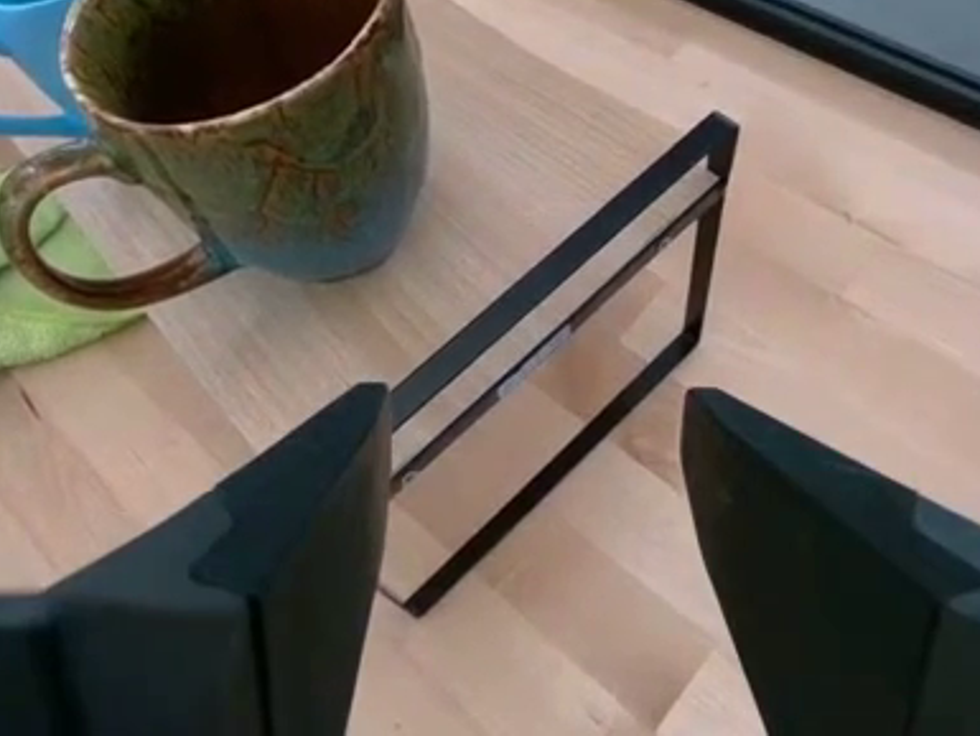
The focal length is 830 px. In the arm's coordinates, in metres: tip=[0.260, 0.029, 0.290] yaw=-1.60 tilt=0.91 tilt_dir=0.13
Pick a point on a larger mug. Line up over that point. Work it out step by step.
Larger mug: at (238, 49)
Where the gripper would land: (630, 664)
Gap right in the picture: about -0.112 m
Gap up in the picture: about 0.173 m
Picture right, in the arm's axes = (cos(yaw), sin(yaw)) = (cos(-1.60), sin(-1.60)) = (-0.029, -1.000)
Picture up, in the arm's axes = (-sin(yaw), cos(yaw)) = (1.000, -0.029)
Move = gap right * picture right + gap up * picture up = -0.112 * (-0.029, -1.000) + 0.173 * (1.000, -0.029) = (0.176, 0.107) m
Goal = tip + move = (0.260, 0.029) + (0.176, 0.107) = (0.436, 0.136) m
Length of the move = sqrt(0.176^2 + 0.107^2) = 0.206 m
Lined up to begin with (within 0.02 m)? 0.206 >= 0.02, so no
